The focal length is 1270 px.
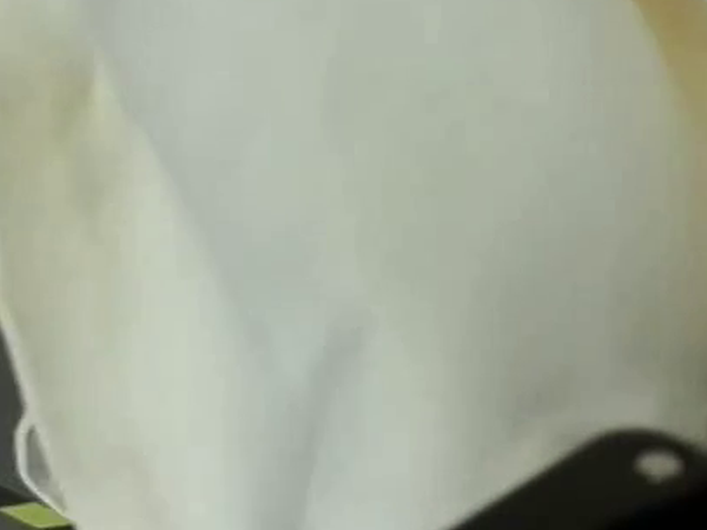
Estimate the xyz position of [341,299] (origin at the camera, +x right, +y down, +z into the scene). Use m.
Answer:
(-0.001, 0.005, 0.197)

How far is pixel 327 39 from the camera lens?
0.670 feet

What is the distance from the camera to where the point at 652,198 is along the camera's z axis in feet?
0.581

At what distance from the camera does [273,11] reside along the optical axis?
0.685 ft

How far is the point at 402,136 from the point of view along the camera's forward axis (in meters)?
0.196

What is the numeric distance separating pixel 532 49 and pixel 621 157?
22mm

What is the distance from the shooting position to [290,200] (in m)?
0.203

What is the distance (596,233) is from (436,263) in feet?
0.081

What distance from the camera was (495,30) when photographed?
192mm

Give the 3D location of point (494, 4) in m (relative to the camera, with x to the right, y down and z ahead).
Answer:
(0.021, -0.040, 0.193)

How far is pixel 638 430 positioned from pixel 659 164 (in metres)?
0.067

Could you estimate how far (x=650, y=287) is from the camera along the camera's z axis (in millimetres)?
175

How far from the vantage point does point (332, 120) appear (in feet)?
0.662

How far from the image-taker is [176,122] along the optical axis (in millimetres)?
214

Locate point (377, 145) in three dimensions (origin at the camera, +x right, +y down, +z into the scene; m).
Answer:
(0.004, -0.018, 0.198)
